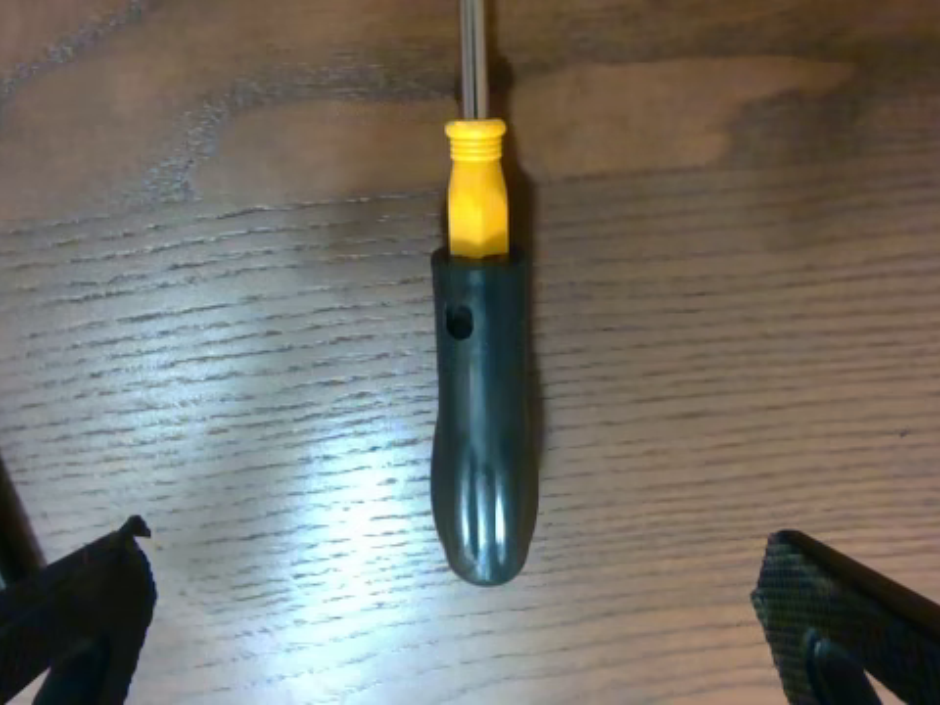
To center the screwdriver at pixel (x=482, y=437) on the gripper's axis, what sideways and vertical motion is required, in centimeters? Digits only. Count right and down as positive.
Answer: [0.7, -0.3]
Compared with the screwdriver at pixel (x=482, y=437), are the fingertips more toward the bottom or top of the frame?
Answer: bottom
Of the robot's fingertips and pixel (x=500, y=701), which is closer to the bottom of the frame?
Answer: pixel (x=500, y=701)
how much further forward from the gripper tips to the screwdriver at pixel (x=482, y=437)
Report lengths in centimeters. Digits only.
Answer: 3.6
